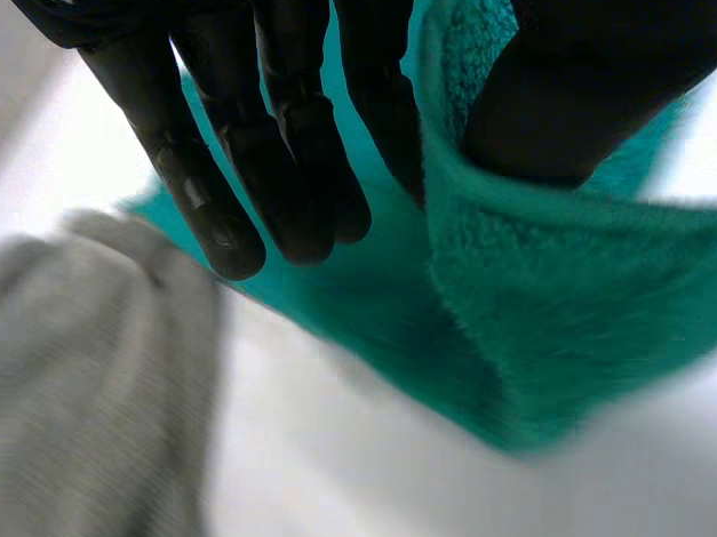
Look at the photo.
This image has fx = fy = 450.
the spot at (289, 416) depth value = 0.215 meters
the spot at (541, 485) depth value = 0.170 meters
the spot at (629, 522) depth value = 0.155 meters
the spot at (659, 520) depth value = 0.153 meters
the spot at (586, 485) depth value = 0.164 meters
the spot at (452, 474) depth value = 0.182 meters
